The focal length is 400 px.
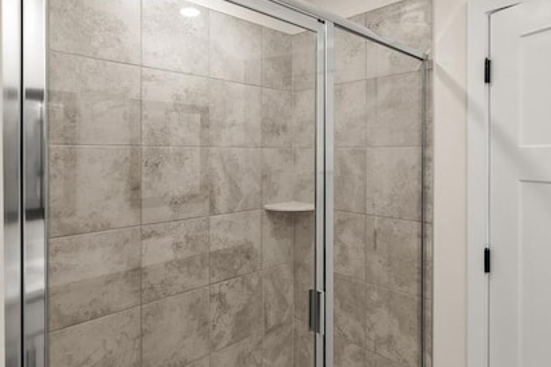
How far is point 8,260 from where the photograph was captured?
65 cm

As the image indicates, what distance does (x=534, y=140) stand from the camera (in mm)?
1342

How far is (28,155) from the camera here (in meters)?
0.67

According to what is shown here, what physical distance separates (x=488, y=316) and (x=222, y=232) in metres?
1.10

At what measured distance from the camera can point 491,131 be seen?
1449mm

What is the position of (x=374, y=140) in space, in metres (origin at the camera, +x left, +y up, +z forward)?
(-0.36, 0.16, 1.43)

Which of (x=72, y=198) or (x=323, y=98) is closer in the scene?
(x=72, y=198)

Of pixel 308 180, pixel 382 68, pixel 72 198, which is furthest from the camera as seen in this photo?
pixel 382 68

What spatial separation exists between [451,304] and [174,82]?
1359 millimetres

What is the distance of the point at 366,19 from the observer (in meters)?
1.83

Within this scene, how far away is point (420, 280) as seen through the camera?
1641mm

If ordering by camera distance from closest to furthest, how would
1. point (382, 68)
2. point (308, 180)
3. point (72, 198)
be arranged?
point (72, 198), point (308, 180), point (382, 68)

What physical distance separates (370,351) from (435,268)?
0.46m

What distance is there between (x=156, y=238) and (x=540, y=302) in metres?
1.28

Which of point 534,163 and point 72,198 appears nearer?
point 72,198

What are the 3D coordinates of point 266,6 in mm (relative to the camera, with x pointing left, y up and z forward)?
(25, 484, 1083)

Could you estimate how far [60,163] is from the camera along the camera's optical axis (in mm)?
713

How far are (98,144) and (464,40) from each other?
140cm

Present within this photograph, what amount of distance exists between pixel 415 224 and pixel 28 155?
1.38 m

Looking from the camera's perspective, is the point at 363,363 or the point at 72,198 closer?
the point at 72,198

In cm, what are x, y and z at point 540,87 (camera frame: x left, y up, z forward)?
(-89, 32, 132)

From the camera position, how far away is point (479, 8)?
1466 millimetres

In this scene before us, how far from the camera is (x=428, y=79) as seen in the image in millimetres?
1644
